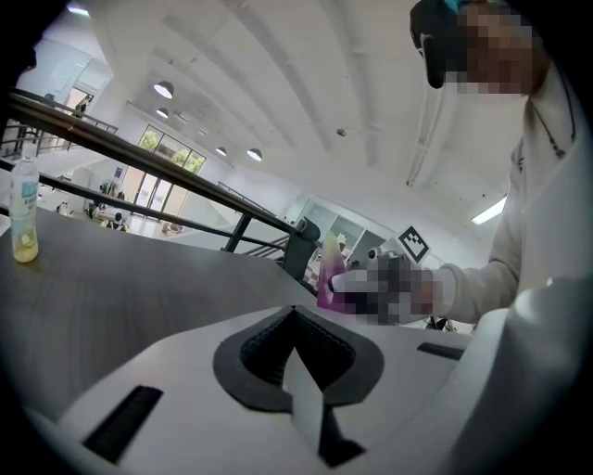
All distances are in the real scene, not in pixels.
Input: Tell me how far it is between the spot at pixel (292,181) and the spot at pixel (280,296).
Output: 4.71 m
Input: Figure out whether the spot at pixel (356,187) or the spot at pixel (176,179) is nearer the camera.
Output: the spot at pixel (176,179)
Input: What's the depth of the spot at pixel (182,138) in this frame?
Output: 4.55 m
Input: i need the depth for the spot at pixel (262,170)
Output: 5.68 m
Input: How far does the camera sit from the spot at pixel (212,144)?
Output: 5.44 m
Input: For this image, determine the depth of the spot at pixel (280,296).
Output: 0.59 m
